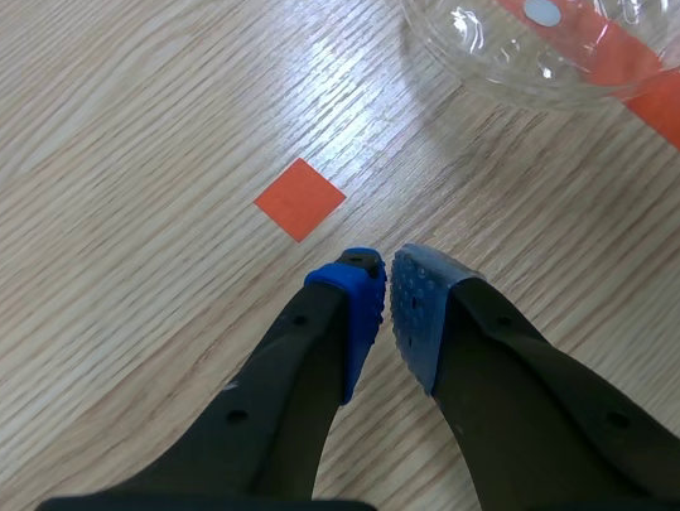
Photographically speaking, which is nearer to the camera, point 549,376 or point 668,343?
point 549,376

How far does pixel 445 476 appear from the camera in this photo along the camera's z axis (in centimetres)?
12.9

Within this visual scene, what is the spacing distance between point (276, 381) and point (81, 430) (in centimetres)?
9.8

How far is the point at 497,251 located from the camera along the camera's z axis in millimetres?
139

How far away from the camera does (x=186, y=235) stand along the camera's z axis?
15.0 cm

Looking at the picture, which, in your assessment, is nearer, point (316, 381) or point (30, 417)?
point (316, 381)

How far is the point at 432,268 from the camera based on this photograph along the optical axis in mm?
109

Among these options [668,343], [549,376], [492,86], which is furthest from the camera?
[492,86]

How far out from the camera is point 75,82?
0.545ft

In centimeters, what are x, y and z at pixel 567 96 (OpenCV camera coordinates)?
(6.8, -4.8, 14.7)

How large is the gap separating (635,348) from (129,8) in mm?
192

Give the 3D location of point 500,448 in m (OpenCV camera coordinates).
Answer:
(0.028, 0.034, 0.086)

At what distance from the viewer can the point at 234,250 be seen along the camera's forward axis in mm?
148

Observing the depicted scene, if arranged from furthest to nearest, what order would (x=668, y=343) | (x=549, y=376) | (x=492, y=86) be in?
(x=492, y=86) > (x=668, y=343) > (x=549, y=376)

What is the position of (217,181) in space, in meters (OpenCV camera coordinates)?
(-0.038, -0.023, 0.153)

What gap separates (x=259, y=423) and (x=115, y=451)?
0.096 meters

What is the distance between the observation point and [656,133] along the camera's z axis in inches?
5.58

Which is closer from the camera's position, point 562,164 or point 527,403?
point 527,403

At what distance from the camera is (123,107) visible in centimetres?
16.2

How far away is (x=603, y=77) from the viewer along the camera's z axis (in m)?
0.147

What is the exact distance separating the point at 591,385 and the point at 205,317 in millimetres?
105

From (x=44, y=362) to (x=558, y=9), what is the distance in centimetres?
19.1

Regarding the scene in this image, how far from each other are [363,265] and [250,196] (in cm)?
5.4
